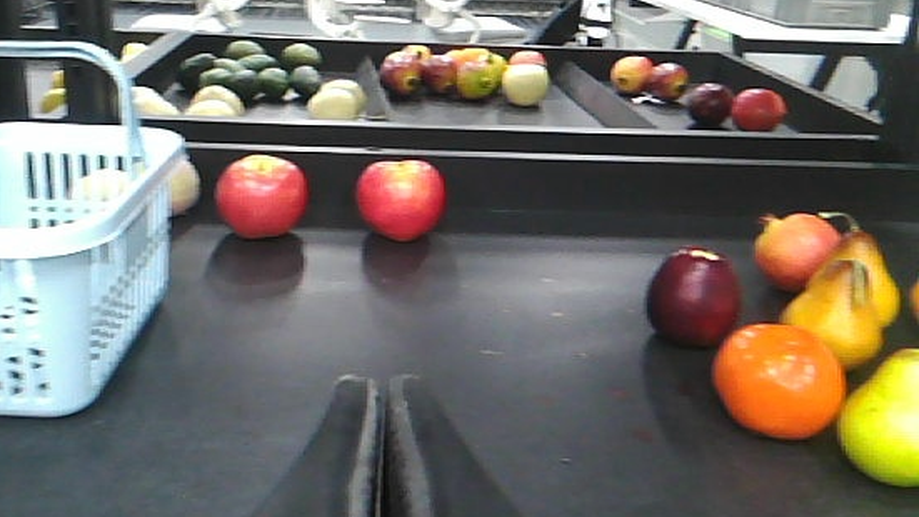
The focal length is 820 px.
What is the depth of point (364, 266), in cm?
86.6
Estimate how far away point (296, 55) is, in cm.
167.8
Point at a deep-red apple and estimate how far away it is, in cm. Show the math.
Position in the image: (397, 192)
Endpoints: (357, 200), (444, 200)
Span in the image = 444 - 357 = 87 px
Actual span ≈ 9.7 cm
Distance = focal length · actual span / span in the image = 820 · 9.7 / 87 = 91.4 cm
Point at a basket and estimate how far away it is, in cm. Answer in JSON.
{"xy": [9, 282], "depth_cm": 53.5}
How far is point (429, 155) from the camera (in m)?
1.005
